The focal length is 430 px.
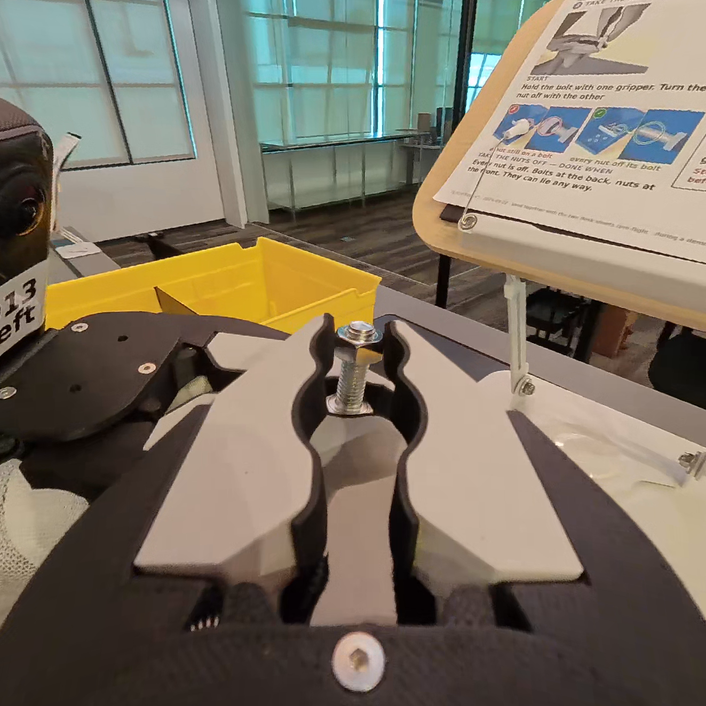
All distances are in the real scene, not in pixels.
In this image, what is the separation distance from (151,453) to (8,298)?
10.1cm

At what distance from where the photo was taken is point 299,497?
73 mm

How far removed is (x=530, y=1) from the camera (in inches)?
160.57

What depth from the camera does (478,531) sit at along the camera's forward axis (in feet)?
0.222

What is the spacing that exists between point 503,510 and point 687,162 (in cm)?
26.6

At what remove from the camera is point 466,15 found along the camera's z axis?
1479mm

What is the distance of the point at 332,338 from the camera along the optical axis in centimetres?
13.2

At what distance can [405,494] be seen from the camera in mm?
74

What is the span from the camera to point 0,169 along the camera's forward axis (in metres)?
0.116

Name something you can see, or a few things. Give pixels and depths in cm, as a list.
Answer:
- bolt (350, 381): 14.7 cm
- yellow divided bin (232, 276): 52.9 cm
- silver nut (358, 338): 13.9 cm

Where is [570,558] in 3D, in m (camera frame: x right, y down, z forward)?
(0.033, 0.032, 0.063)

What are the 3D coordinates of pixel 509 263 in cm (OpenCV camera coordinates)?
(10.1, -5.5, 27.6)

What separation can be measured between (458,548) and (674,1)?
38.5 cm

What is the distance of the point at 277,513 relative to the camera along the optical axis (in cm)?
7.0

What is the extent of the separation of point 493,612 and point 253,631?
3.2cm
